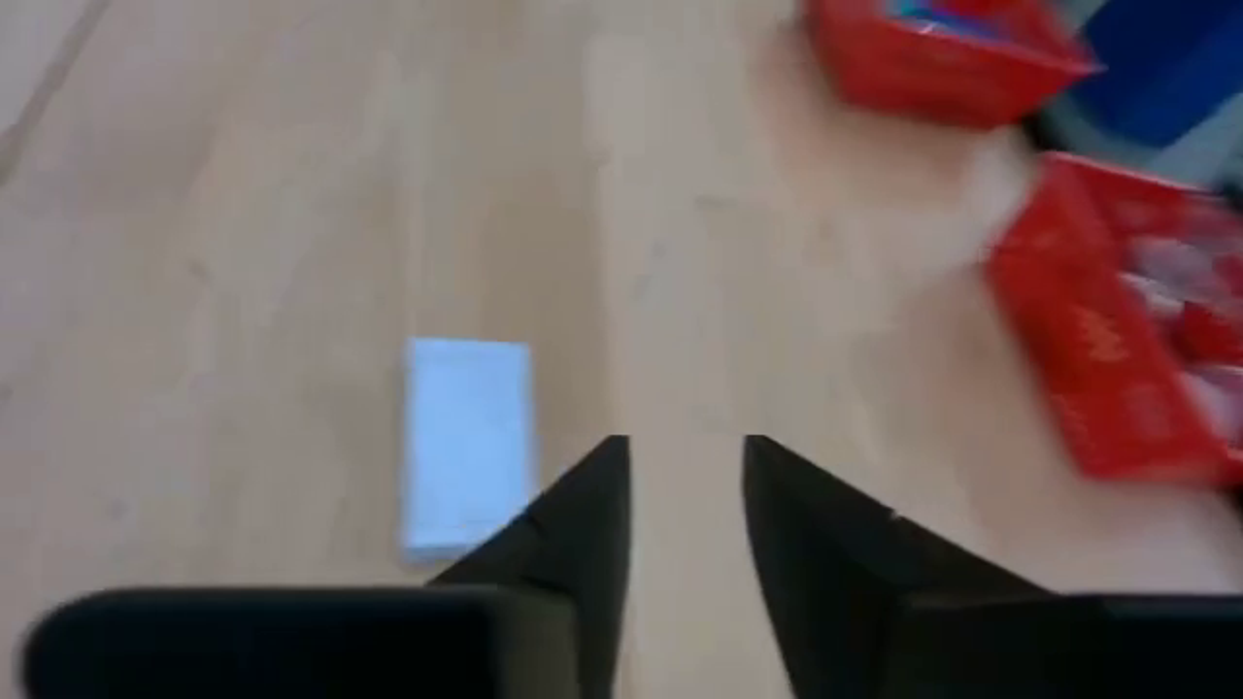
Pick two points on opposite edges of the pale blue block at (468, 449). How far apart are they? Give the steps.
Real size ≈ 3.4 cm
Edges: (405, 448), (535, 452)
Size in the image = √((535 - 405)² + (452 - 448)²) = 130 px
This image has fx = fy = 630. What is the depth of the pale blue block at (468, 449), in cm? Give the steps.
Distance = focal length × real size / size in the image = 630 × 3.4 / 130 = 16.5 cm
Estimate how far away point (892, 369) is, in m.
0.26
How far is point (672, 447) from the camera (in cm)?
20.9
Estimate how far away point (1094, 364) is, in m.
0.26
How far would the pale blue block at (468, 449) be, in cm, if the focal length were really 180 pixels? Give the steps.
Distance = focal length × real size / size in the image = 180 × 3.4 / 130 = 4.7 cm
